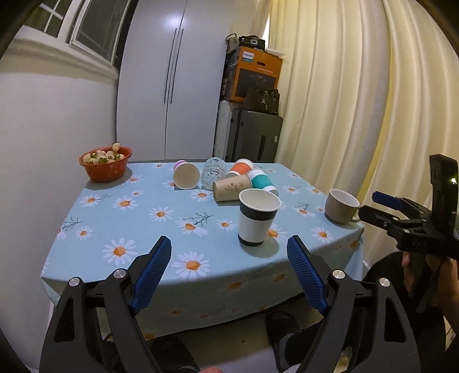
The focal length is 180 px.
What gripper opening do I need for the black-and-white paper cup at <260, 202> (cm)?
5.9 cm
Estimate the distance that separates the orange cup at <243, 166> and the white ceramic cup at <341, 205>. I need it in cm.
30.7 cm
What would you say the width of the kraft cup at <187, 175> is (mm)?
77 mm
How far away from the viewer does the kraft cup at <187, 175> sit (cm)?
47.2 cm
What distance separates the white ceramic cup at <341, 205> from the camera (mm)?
396 mm
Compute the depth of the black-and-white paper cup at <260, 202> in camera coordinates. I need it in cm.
32.8 cm
